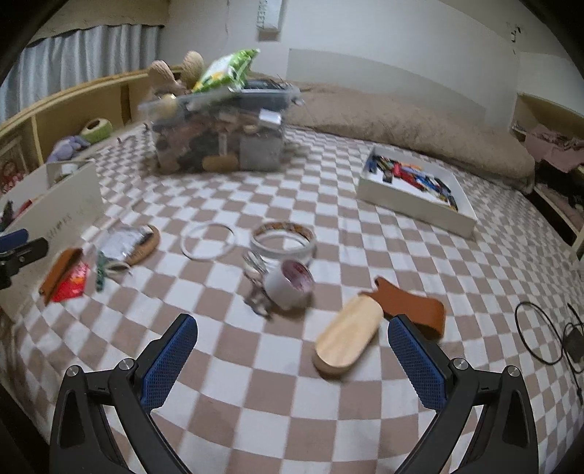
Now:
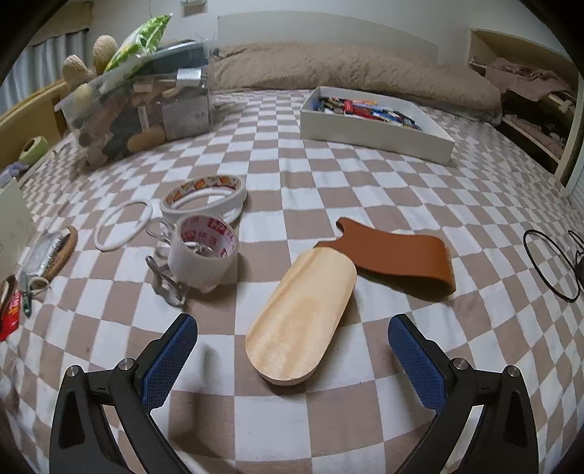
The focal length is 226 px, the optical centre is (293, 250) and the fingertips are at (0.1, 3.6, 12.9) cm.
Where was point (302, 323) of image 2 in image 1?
[349, 337]
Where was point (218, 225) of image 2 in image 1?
[300, 267]
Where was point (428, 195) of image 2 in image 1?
[444, 266]
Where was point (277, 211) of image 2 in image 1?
[335, 262]
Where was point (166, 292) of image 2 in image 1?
[254, 304]
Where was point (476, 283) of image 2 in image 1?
[461, 336]
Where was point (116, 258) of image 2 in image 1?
[206, 268]
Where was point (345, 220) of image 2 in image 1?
[380, 278]
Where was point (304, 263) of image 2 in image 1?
[353, 304]
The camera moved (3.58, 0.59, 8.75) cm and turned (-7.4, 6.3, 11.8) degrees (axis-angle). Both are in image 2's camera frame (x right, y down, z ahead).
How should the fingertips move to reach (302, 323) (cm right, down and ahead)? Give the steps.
Match in image 1: (349, 337)
Lens distortion: too large to triangulate
Estimated depth ≈ 11.0 cm
Right of the camera ≈ 0.4 cm
Down from the camera ≈ 3.7 cm
From the fingertips = (right, down, depth) - fingertips = (0.4, 3.7, 11.0) - (0.1, 3.6, 12.9) = (0.3, 0.1, -1.9) cm
If I closed now, would that point be between the fingertips? yes
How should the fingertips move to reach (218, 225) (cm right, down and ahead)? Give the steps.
Match in image 1: (300, 267)
Lens distortion: small
Corrected for the turn = (300, 267) rotated by (7.4, -6.3, -11.8) degrees = (276, 239)
Parallax in x = 276 - 218 = 58 px
Pixels from centre = 276 - 293 = -17 px
Depth = (focal length · move right - pixels from centre · move ahead) / parallax = (226 · 3.58 - (-17) · 8.75) / 58 = (809.08 - (-148.75)) / 58 = 957.83 / 58 = 16.5 cm
Right of the camera ≈ -5.8 cm
Down from the camera ≈ -1.9 cm
From the fingertips = (right, down, depth) - fingertips = (-5.8, -1.9, 16.5) - (0.1, 3.6, 12.9) = (-5.9, -5.5, 3.6) cm
If I closed now, would that point be between the fingertips? no
